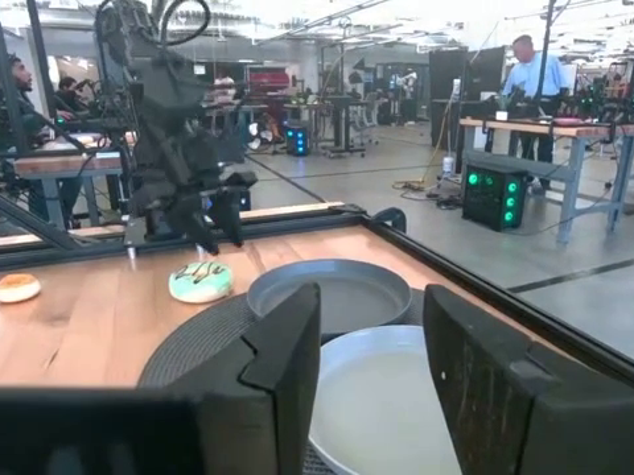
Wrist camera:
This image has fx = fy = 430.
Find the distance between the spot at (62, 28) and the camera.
Roughly 128.7 in
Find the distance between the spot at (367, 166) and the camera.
Roughly 194.8 in
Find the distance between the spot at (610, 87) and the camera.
Roughly 126.5 in
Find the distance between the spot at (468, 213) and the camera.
Roughly 142.0 in
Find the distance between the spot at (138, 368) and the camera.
Roughly 16.3 in
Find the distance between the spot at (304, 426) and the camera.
Roughly 3.2 in
